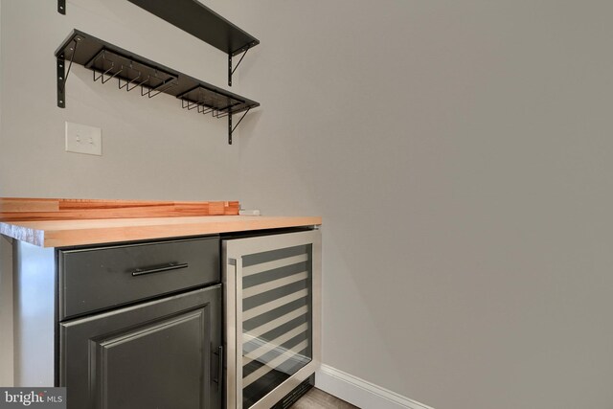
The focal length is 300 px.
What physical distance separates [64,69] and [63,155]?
0.33 metres

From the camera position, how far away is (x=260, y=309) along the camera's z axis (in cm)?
116

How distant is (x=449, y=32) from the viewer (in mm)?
1107

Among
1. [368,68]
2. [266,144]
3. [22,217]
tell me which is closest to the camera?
[22,217]

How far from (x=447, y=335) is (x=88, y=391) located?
1.12 meters

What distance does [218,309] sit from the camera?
3.22ft

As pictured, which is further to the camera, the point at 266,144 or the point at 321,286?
the point at 266,144

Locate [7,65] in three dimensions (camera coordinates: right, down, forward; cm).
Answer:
(-104, -48, 104)

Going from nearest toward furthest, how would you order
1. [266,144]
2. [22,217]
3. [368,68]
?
[22,217] → [368,68] → [266,144]

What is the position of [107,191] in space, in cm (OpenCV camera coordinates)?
(-85, -6, 128)

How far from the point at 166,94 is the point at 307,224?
3.16ft

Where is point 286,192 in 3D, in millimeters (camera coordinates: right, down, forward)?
(-105, -67, 1592)

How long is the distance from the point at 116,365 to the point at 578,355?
129 centimetres

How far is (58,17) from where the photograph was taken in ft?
3.76

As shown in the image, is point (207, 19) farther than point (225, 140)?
No

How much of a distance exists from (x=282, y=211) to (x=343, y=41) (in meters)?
0.88

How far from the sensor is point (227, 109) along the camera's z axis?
5.67 feet

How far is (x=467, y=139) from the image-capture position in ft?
3.50

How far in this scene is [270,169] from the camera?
168 centimetres

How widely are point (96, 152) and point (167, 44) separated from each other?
0.67 meters

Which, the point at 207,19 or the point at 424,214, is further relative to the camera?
the point at 207,19

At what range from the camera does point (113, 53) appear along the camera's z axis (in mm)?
1079

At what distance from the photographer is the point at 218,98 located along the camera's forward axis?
156 cm
